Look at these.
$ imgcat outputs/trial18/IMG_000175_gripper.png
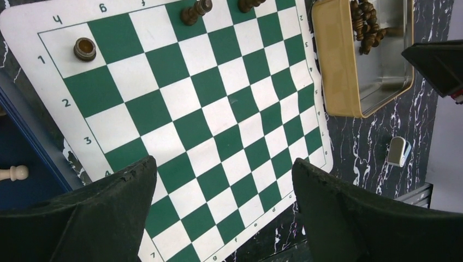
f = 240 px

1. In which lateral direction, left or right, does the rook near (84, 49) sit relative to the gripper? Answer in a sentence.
The side of the gripper that the rook near (84, 49) is on is the left.
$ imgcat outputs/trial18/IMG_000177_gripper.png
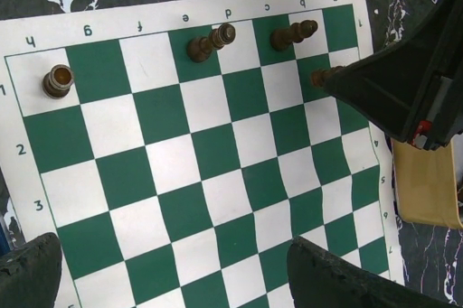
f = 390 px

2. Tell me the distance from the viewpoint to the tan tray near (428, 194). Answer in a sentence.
The tan tray near (428, 194) has a depth from the camera of 36.1 centimeters.
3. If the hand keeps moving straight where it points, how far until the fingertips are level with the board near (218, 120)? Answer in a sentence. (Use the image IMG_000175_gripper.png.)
Along the tool axis, the board near (218, 120) sits beyond the tool tip by 11.1 centimeters.
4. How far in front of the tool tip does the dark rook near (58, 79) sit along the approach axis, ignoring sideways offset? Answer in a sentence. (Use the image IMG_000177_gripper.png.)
The approach depth from the fingertips to the dark rook near (58, 79) is about 11.2 centimeters.
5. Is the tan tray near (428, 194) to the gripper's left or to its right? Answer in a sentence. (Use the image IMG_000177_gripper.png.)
With respect to the fingers, the tan tray near (428, 194) is located on the right.
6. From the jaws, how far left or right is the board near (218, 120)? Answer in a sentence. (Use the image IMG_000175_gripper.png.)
Measured sideways from the fingers, the position of the board near (218, 120) is 0.8 centimeters to the left.
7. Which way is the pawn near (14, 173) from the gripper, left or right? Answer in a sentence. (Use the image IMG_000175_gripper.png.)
Measured against the claw, the pawn near (14, 173) lies left.
